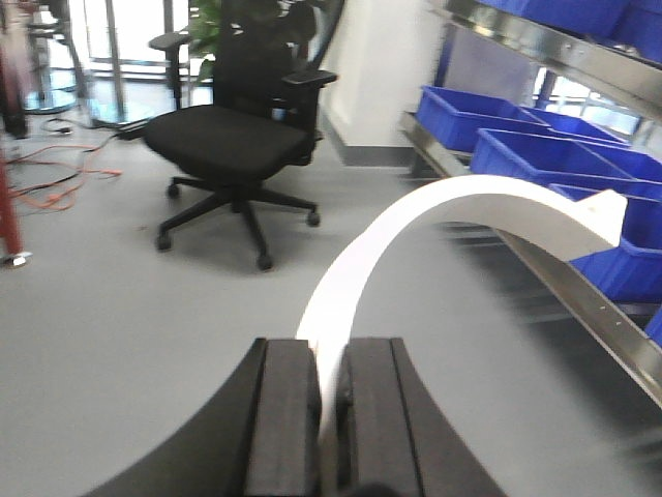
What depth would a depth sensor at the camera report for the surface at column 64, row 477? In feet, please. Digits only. 3.6
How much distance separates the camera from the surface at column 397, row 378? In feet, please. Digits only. 0.3
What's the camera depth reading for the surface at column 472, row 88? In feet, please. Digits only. 8.0
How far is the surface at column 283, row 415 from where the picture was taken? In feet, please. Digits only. 0.3
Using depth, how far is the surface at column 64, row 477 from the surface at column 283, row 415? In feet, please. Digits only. 4.1
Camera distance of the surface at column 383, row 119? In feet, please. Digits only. 8.1
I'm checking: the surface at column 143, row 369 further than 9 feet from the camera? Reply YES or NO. NO
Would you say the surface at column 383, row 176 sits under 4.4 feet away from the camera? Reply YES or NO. NO
